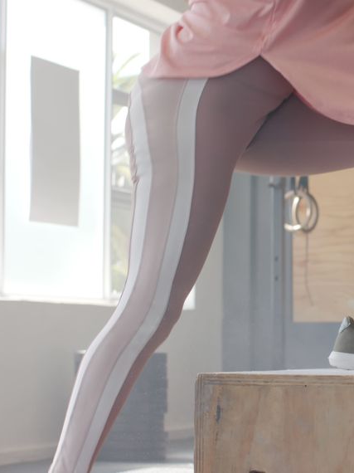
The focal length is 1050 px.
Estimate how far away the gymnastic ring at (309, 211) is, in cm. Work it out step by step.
Edges: (303, 189), (303, 233)
Actual size: about 22.1 cm
Size in pixels = 233 - 189 = 44 px
Depth = focal length * actual size / size in pixels = 1050 * 22.1 / 44 = 527.4 cm
